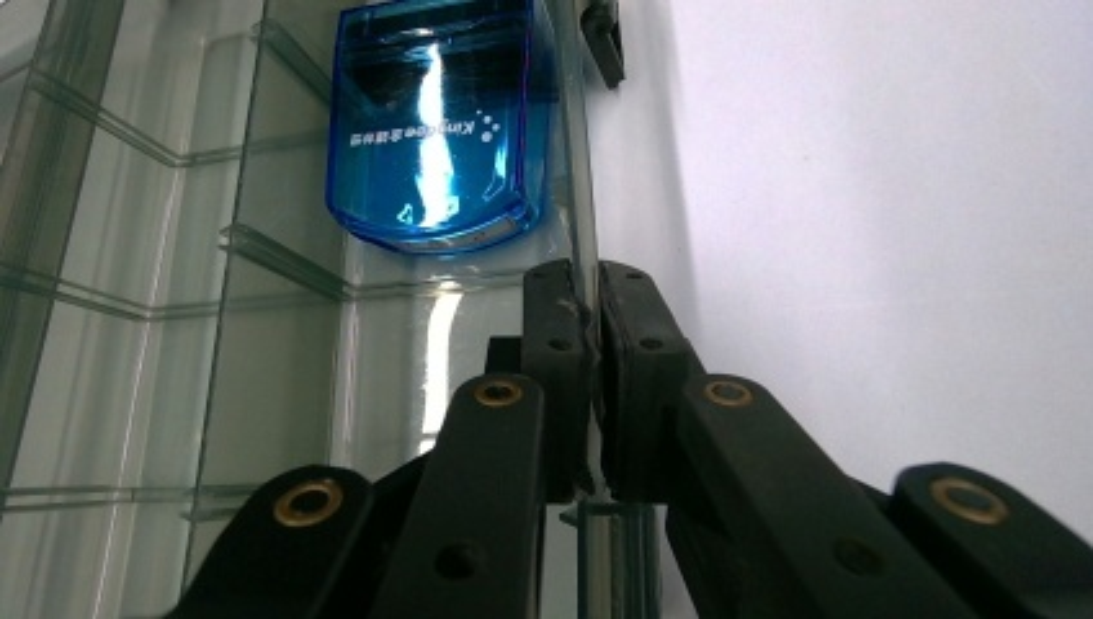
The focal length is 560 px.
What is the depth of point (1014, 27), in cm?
11.8
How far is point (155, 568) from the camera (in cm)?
13.9
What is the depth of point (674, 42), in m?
0.138
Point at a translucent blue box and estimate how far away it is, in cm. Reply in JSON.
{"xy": [444, 96], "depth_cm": 12.4}
